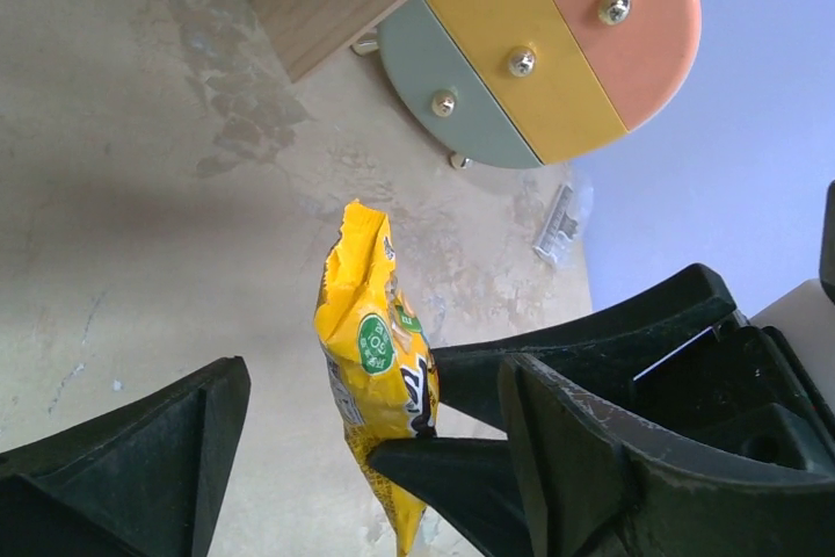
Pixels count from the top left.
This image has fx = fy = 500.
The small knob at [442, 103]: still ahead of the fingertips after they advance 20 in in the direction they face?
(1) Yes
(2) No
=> (2) No
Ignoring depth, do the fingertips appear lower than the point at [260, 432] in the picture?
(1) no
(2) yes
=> (1) no
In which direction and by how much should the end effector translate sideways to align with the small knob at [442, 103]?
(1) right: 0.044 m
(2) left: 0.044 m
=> (1) right: 0.044 m
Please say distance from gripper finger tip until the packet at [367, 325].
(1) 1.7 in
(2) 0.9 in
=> (2) 0.9 in
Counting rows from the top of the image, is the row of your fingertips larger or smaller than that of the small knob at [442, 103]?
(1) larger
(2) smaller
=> (1) larger
